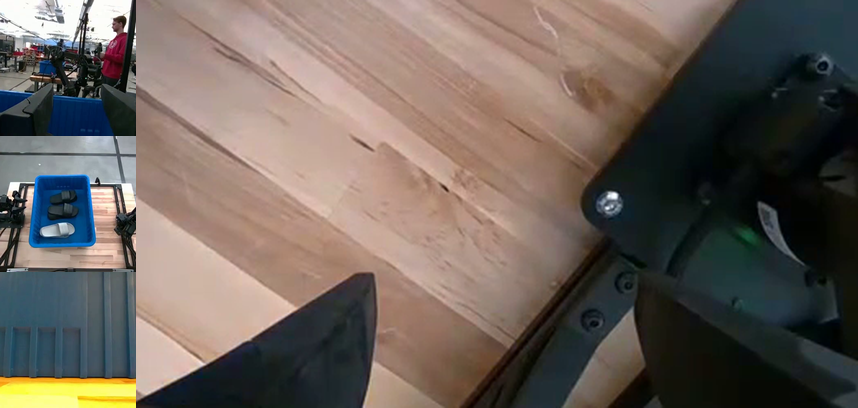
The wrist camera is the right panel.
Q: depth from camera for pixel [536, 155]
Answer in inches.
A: I'd say 8.9 inches.
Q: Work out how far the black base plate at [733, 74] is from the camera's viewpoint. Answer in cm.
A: Depth: 19.3 centimetres.
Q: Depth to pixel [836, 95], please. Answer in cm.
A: That's 15.1 centimetres.
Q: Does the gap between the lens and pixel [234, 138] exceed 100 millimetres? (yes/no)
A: yes
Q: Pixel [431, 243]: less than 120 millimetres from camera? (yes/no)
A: no
